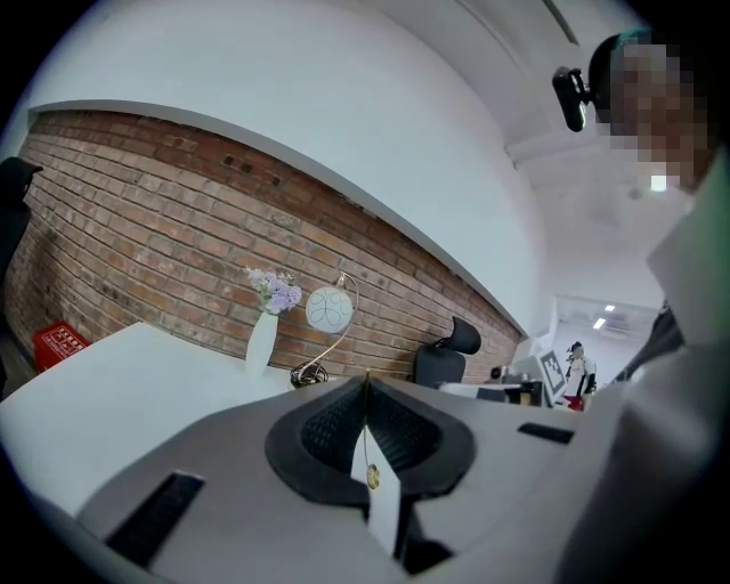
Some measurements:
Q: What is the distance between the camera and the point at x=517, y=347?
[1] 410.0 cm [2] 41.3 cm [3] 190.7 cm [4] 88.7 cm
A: 3
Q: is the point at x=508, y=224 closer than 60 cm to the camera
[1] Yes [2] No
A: 2
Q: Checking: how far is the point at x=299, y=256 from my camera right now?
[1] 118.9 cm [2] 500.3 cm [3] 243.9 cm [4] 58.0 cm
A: 4
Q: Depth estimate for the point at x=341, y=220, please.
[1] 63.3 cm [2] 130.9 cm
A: 1
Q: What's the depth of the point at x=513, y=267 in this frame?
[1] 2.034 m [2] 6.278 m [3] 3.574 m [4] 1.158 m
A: 4
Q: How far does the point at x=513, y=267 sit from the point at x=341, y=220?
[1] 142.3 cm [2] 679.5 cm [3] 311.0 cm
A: 1
